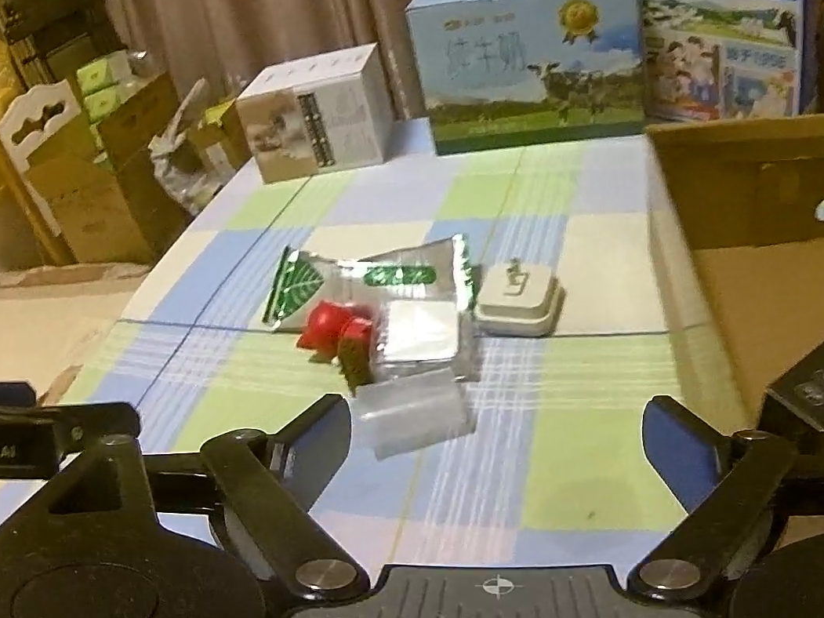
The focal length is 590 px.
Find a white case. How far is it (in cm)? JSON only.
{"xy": [521, 307], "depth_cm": 46.1}
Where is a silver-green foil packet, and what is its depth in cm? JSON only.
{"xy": [373, 279], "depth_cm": 50.2}
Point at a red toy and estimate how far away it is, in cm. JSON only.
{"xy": [331, 326], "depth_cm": 46.9}
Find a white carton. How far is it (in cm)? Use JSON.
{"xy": [317, 122], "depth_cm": 71.9}
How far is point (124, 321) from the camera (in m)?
0.573
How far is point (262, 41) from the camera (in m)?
1.616
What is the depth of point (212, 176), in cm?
120.6
